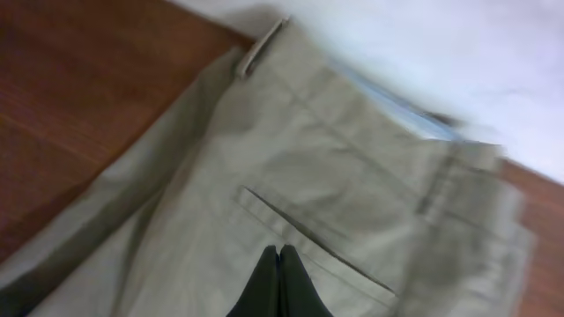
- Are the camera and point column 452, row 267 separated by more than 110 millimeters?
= yes
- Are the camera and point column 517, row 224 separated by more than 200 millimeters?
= yes
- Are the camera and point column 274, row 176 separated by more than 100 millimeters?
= yes
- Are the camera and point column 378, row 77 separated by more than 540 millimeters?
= no
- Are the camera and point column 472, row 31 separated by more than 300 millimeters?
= no
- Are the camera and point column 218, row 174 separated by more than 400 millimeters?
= no
